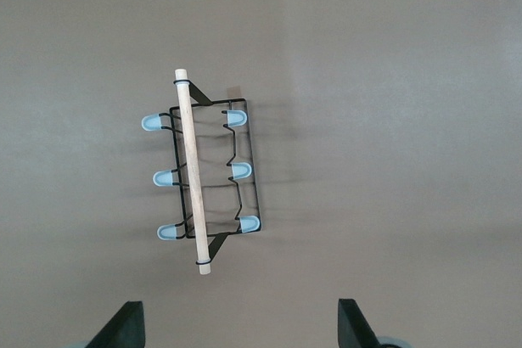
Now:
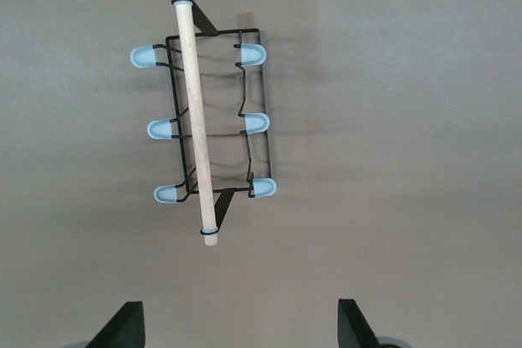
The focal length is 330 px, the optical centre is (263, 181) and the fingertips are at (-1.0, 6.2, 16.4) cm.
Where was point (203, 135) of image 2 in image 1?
[198, 181]
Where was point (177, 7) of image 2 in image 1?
[178, 86]
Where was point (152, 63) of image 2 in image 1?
[158, 127]
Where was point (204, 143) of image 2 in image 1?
[199, 187]
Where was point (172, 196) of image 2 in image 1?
[172, 234]
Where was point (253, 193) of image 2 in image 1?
[240, 228]
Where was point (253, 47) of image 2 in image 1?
[236, 112]
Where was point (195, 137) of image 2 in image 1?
[191, 182]
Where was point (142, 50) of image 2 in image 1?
[150, 118]
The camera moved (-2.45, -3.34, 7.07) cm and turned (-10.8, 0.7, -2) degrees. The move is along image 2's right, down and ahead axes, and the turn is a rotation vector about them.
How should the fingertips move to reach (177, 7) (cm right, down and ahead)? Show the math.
Same point in image 1: (178, 86)
Lens distortion: small
With the camera's turn undone = (178, 86) rotated by (10.8, -0.7, 2) degrees = (172, 10)
Disparity in x = 172 - 177 = -5 px, too small to triangulate
Depth ≈ 28.9 cm
Right of the camera ≈ -7.6 cm
Down from the camera ≈ -15.5 cm
From the fingertips = (right, down, depth) - fingertips = (-7.6, -15.5, 28.9) - (-1.0, 6.2, 16.4) = (-6.6, -21.7, 12.5) cm
Is that point where the fingertips would close? no
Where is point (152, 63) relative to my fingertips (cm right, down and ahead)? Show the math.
Same point in image 1: (158, 127)
Lens distortion: small
With the camera's turn undone = (158, 127) rotated by (10.8, -0.7, 2) degrees = (151, 56)
Disparity in y = 56 - 63 = -7 px, too small to triangulate
Depth ≈ 32.4 cm
Right of the camera ≈ -11.0 cm
Down from the camera ≈ -11.8 cm
From the fingertips = (right, down, depth) - fingertips = (-11.0, -11.8, 32.4) - (-1.0, 6.2, 16.4) = (-10.0, -18.0, 16.0) cm
Is that point where the fingertips would close? no
